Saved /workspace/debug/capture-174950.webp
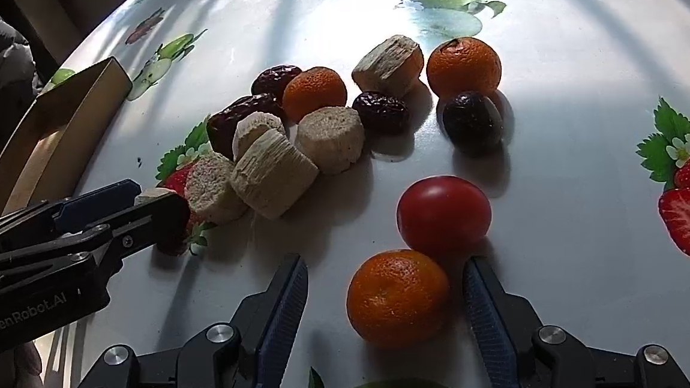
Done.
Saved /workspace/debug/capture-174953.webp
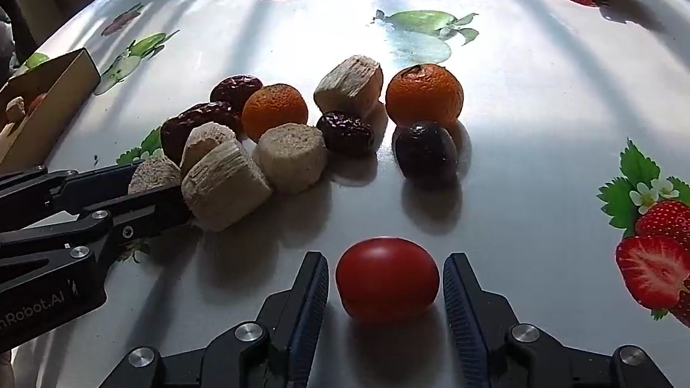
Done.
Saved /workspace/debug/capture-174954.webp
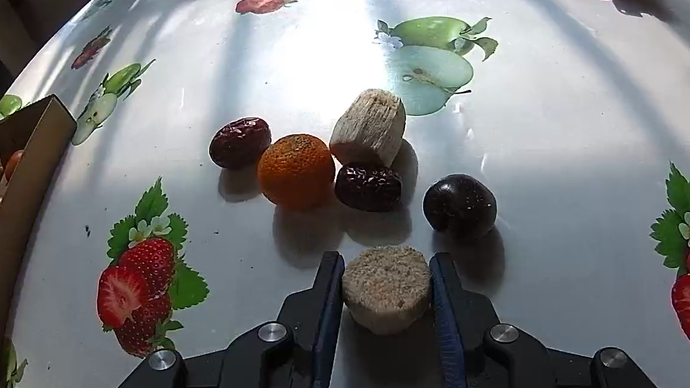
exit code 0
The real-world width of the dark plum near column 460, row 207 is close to 3 cm.
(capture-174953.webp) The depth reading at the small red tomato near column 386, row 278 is 10 cm.
